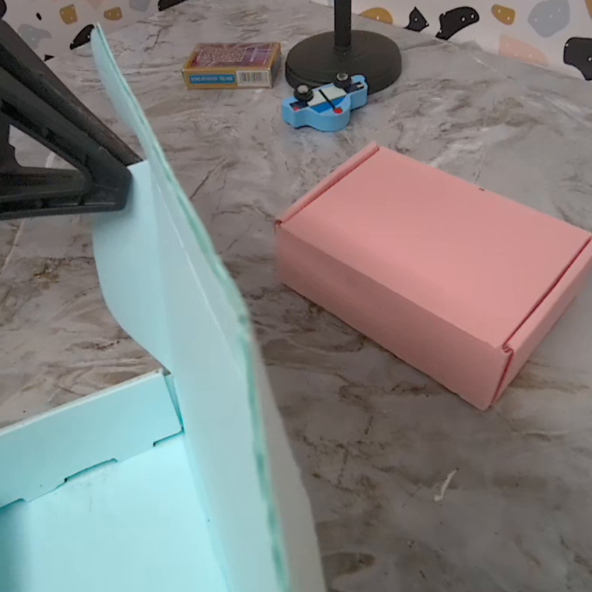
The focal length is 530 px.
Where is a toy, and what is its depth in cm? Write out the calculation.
Position in the image: (323, 106)
Edges: (282, 119), (367, 93)
Span in the image = √((367 − 282)² + (119 − 93)²) = 89 px
True span ≈ 7.8 cm
Depth = focal length × true span / span in the image = 530 × 7.8 / 89 = 46.4 cm
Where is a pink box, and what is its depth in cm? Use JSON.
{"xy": [438, 265], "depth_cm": 27.8}
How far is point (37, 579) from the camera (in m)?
0.23
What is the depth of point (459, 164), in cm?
40.8
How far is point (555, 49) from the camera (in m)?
0.52
